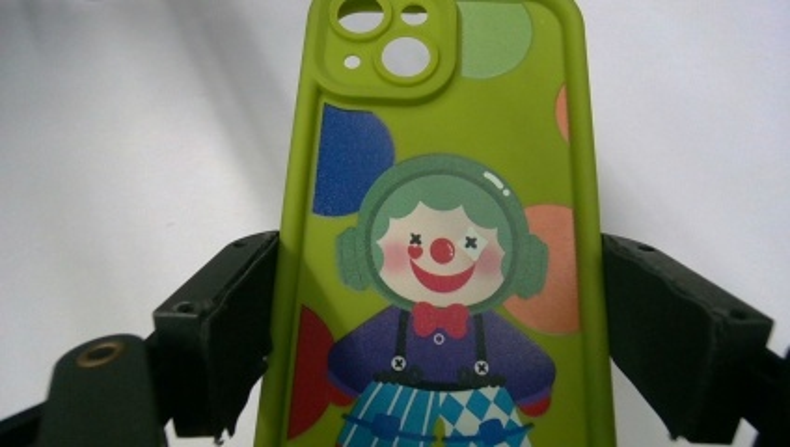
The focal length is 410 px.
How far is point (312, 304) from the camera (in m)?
0.080
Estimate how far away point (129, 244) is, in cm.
19.4
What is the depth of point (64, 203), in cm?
20.3
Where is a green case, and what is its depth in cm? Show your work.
Pixel: (440, 323)
Endpoints: (282, 223), (597, 223)
Size in pixels = 597 − 282 = 315 px
Physical size ≈ 6.5 cm
Distance from the camera = focal length × physical size ÷ size in pixels = 410 × 6.5 ÷ 315 = 8.5 cm
